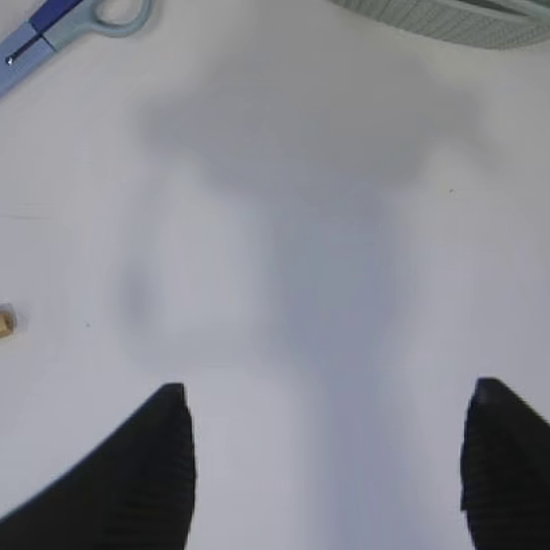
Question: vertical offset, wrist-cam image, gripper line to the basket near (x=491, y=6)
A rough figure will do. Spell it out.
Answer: up: six centimetres

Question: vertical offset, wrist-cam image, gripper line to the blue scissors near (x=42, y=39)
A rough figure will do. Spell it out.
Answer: up: four centimetres

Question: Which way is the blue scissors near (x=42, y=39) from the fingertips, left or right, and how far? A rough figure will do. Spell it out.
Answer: left: thirteen centimetres

